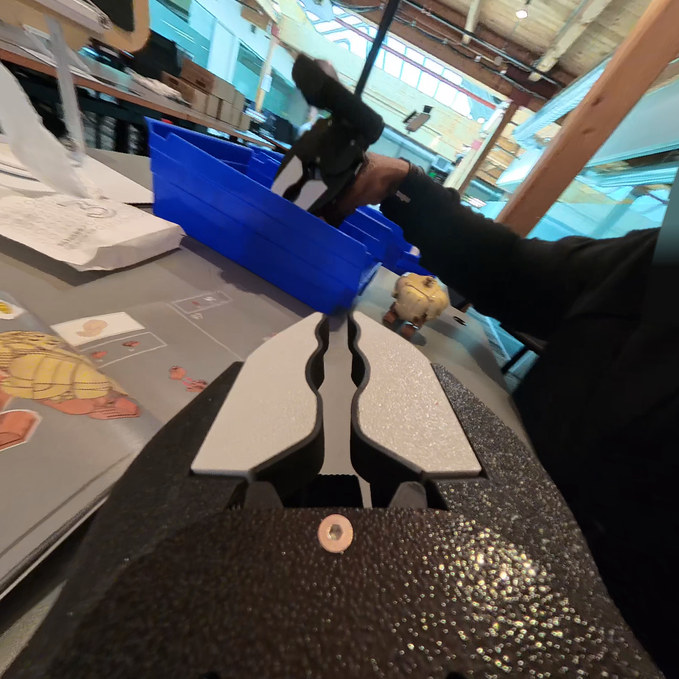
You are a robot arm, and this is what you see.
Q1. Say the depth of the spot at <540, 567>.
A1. 4.8 cm

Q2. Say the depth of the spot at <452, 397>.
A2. 8.2 cm

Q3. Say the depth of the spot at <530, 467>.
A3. 6.4 cm

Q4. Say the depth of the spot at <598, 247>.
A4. 36.1 cm

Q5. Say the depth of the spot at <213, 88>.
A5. 222.0 cm

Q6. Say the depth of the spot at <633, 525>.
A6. 22.3 cm

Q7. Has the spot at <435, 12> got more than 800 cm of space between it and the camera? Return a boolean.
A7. false

